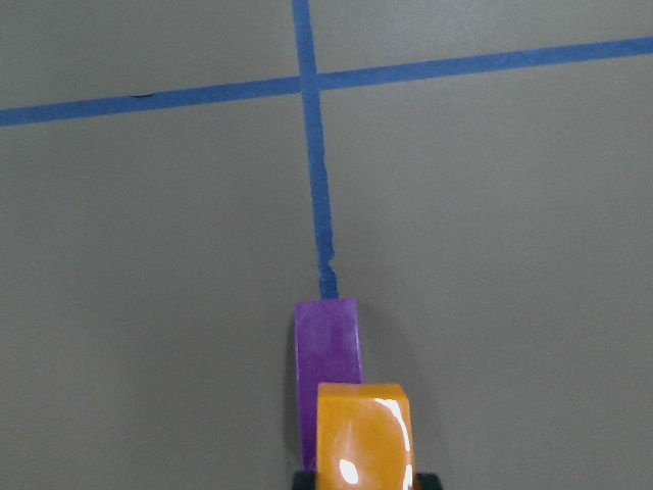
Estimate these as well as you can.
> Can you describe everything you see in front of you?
I see a plain grey surface with blue lines crossing on it near the top. Lower down there is a purple block, and a glossy orange object partly covers it. Small dark parts, possibly my gripper's fingers, show at the bottom edge.
> Tell me the distance from the viewpoint to the spot at pixel (545, 140). Use inches. Roughly is fine. Number only.
10
> how far away is the spot at pixel (218, 313) from the camera in this shot
Use inches. Roughly is fine. Number only.
10
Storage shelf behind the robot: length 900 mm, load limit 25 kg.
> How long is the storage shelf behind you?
900 mm
> Tell me how far into the scene the purple block @ (327, 352) sits, measured from the camera. Use inches. Roughly is fine. Number only.
9
> Figure out whether the spot at pixel (339, 141) or the orange trapezoid @ (364, 434) is nearer the camera.
orange trapezoid @ (364, 434)
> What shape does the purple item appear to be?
It looks like a long rectangle.
